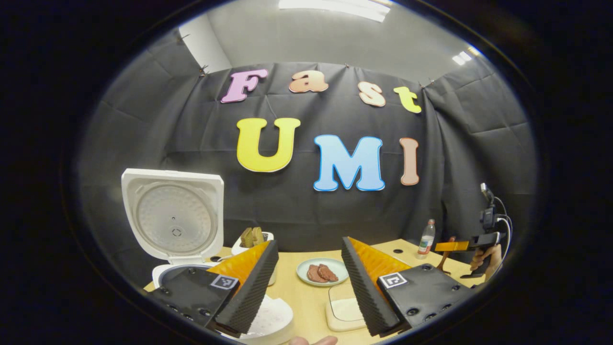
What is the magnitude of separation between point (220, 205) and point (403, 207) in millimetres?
919

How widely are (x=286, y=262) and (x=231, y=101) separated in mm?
1091

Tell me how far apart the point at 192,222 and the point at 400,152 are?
3.291ft

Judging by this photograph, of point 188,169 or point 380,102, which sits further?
point 380,102

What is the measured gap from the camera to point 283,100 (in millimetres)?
809

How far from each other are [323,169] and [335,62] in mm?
1499

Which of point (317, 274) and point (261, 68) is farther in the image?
point (261, 68)

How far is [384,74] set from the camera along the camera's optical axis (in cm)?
82.4

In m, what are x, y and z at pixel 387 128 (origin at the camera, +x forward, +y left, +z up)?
(0.786, -0.481, 0.329)

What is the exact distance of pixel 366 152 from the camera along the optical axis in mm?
767

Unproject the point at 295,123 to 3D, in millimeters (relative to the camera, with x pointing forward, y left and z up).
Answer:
(794, 62, 331)

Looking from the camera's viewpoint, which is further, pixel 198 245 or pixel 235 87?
pixel 235 87

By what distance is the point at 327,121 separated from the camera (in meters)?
0.799

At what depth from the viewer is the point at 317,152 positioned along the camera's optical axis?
0.785 metres

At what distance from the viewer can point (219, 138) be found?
745mm

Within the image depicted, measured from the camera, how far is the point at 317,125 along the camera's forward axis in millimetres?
797

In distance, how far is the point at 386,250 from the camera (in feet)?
2.171
